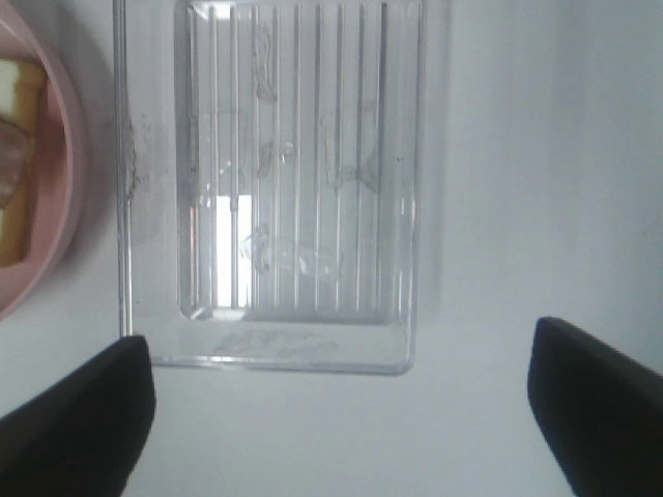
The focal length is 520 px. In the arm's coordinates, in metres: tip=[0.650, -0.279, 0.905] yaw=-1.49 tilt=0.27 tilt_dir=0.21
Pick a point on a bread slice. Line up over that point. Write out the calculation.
Bread slice: pixel (22, 78)
Going straight down, the gripper lands at: (335, 262)
Error right in the picture ≈ -0.151 m
Error up in the picture ≈ 0.090 m
Picture right, in the arm's axes = (cos(yaw), sin(yaw)) = (cos(-1.49), sin(-1.49)) = (0.081, -0.997)
Picture up, in the arm's axes = (-sin(yaw), cos(yaw)) = (0.997, 0.081)
Move = error right * picture right + error up * picture up = -0.151 * (0.081, -0.997) + 0.090 * (0.997, 0.081) = (0.077, 0.158) m
Target = tip + move = (0.650, -0.279) + (0.077, 0.158) = (0.727, -0.121) m
Length of the move = sqrt(0.077^2 + 0.158^2) = 0.176 m
Lined up before the move (within 0.02 m)? 0.176 >= 0.02, so no
